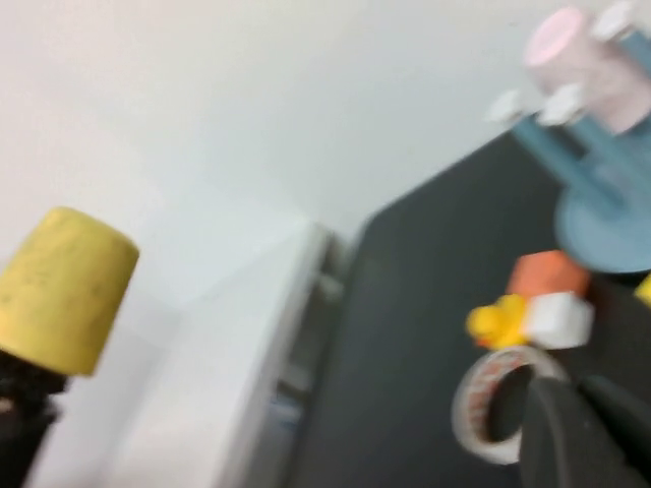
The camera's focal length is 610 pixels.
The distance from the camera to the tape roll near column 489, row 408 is 45.6 centimeters.
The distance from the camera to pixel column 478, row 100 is 63.1 centimeters.
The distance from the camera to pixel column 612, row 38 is 35.8 centimeters.
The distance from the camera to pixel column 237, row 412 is 78.4 centimeters.
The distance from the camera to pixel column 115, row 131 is 85.2 centimeters.
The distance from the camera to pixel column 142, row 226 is 102.7 centimeters.
